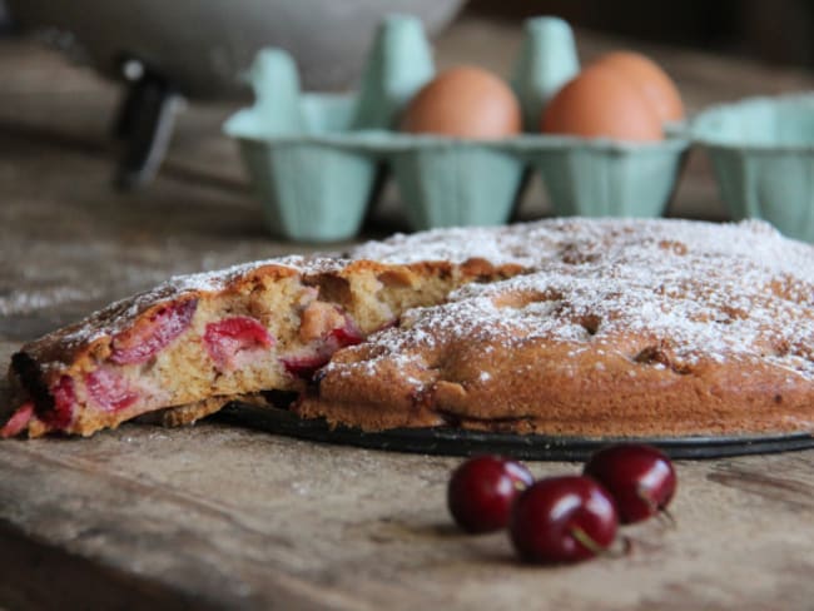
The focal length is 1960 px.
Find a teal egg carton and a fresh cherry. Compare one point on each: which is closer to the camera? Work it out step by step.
Teal egg carton: at (423, 169), depth ≈ 68.2 cm
Fresh cherry: at (562, 520), depth ≈ 39.7 cm
Compare the depths: 39.7 < 68.2
Closer to the camera: fresh cherry
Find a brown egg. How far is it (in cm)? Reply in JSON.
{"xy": [601, 108], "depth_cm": 67.9}
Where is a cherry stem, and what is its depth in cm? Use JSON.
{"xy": [599, 547], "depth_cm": 39.9}
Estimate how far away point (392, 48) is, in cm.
74.5
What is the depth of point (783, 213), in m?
0.66
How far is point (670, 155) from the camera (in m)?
0.69
